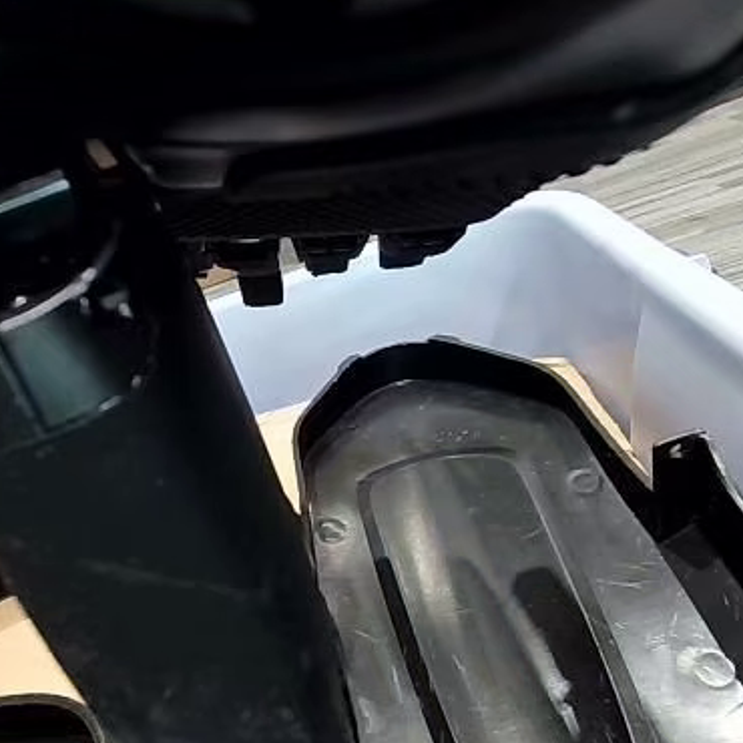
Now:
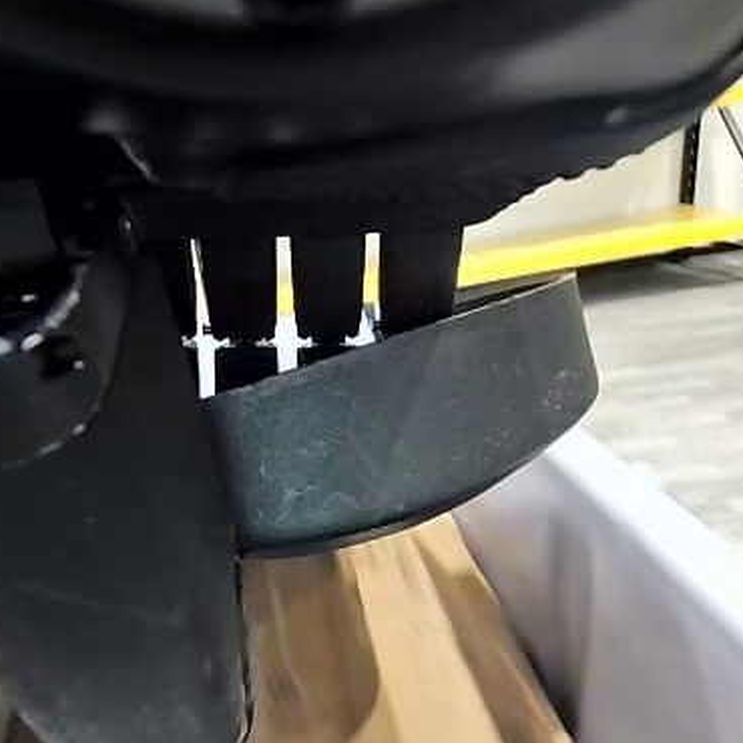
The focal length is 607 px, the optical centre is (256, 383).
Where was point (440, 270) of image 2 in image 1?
moved
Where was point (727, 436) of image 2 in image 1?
out of view
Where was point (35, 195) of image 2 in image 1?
on the gripper
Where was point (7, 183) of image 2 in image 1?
on the gripper
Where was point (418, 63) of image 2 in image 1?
on the gripper
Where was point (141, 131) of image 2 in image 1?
on the gripper
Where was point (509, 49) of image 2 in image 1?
on the gripper
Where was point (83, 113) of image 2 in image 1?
on the gripper
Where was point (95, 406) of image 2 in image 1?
on the gripper
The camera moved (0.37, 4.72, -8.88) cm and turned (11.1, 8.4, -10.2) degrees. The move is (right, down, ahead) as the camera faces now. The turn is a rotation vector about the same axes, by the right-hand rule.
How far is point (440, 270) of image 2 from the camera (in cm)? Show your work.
Same point in image 1: it moved, so can't triangulate
Depth by eye ≈ 10.1 cm
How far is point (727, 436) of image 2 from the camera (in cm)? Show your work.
Same point in image 1: out of view, so can't triangulate
Depth by eye ≈ 105.4 cm
